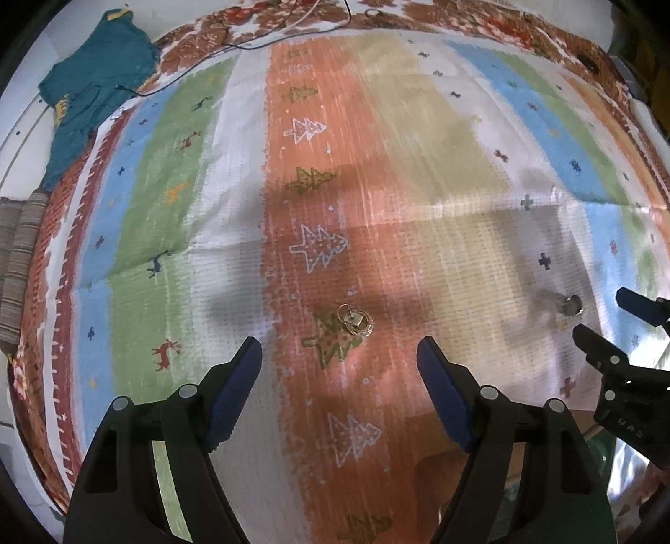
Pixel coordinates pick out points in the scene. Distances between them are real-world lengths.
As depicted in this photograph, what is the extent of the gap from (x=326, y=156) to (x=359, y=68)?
179 millimetres

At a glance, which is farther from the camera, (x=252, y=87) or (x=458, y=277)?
(x=252, y=87)

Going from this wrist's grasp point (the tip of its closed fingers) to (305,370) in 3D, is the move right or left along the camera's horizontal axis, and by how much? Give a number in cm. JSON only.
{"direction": "left", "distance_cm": 2.2}

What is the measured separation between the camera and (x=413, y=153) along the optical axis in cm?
21.0

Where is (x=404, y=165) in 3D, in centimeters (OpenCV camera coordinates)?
(5.7, -9.6, 20.6)

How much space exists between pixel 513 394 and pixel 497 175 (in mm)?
189

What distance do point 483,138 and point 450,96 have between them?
81 mm

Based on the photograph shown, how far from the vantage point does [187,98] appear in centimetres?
27.5

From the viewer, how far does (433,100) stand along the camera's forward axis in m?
0.233

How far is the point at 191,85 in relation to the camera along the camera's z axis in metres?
0.290

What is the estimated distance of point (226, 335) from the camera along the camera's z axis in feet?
0.552

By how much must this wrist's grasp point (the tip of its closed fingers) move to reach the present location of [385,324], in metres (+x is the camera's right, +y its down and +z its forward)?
(0.031, -0.002, 0.039)

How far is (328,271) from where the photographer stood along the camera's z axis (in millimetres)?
182

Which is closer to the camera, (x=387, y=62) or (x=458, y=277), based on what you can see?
(x=458, y=277)

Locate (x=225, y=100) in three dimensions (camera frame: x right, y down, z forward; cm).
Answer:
(-14.9, -23.0, 25.6)

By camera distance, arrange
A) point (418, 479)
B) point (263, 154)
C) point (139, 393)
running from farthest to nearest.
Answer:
point (263, 154)
point (139, 393)
point (418, 479)

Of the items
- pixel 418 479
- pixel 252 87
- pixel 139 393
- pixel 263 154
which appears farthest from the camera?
pixel 252 87

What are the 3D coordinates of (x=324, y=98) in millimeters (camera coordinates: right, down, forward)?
(-16, -200, 240)

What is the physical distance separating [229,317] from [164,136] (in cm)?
28.2

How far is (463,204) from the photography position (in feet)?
0.622

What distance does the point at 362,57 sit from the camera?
268mm

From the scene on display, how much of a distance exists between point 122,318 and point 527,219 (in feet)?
1.265

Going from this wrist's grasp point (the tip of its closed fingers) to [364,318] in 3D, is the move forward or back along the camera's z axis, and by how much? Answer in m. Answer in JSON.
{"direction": "forward", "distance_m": 0.041}

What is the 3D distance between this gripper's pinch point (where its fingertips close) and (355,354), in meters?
0.038

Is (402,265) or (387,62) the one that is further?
(387,62)

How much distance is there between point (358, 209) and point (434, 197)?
6.5cm

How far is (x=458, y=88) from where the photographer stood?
9.52 inches
